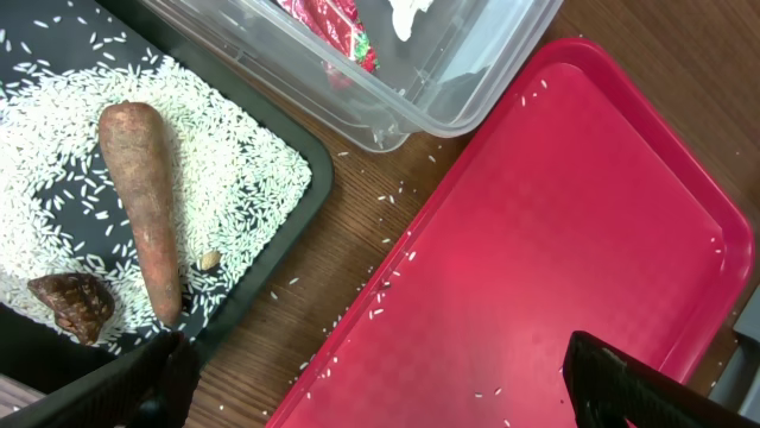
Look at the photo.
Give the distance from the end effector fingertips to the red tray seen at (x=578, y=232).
The fingertips are 10.8 in from the red tray seen at (x=578, y=232).

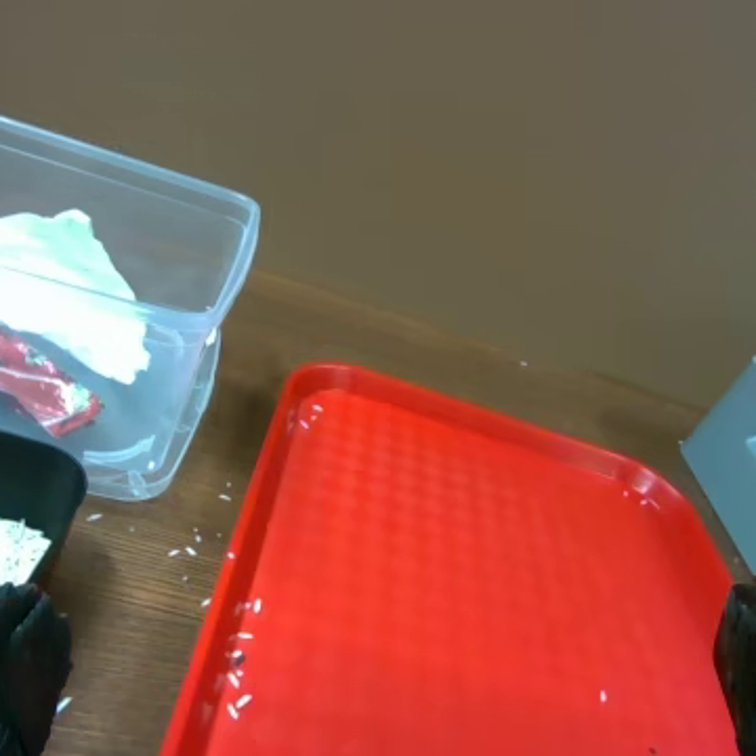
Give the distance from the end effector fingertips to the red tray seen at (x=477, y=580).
The fingertips are 11.0 in from the red tray seen at (x=477, y=580).

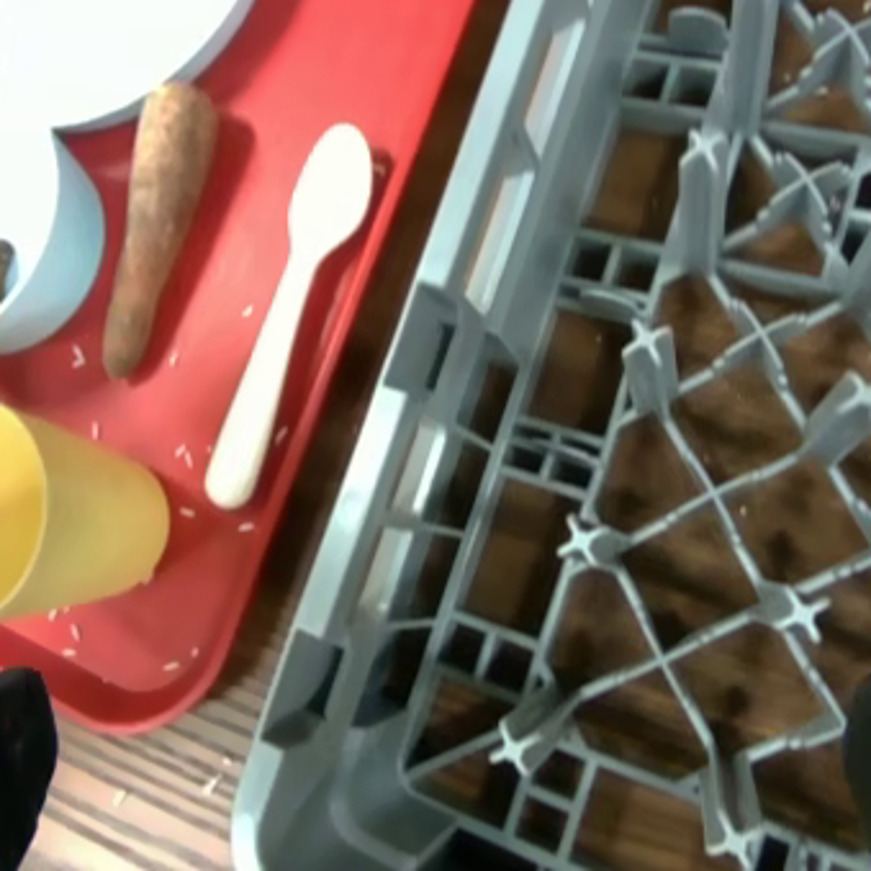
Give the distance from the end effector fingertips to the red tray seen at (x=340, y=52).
The fingertips are 12.9 in from the red tray seen at (x=340, y=52).

